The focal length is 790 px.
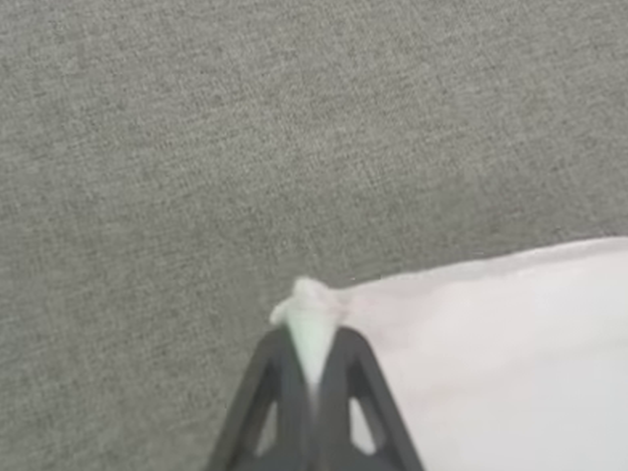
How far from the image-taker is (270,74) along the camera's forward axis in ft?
0.707

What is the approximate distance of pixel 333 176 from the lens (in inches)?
8.27

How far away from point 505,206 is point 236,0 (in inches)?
3.70

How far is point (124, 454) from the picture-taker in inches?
7.27

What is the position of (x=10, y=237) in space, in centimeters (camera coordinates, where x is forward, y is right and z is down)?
(19.3, -7.4, 0.0)

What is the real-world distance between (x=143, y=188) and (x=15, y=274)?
37mm

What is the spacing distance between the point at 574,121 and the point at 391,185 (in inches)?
2.38

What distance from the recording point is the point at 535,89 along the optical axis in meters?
0.229

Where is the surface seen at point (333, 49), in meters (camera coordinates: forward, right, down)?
(0.221, 0.005, -0.052)

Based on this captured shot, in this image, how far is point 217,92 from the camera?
0.211 metres

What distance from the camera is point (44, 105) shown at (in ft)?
0.666

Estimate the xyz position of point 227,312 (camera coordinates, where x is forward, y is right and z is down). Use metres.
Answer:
(0.196, -0.022, 0.019)

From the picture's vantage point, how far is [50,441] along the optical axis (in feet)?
0.600

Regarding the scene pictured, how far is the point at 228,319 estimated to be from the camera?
196 mm

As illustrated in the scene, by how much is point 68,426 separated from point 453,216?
0.362ft

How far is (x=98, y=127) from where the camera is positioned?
0.203 m
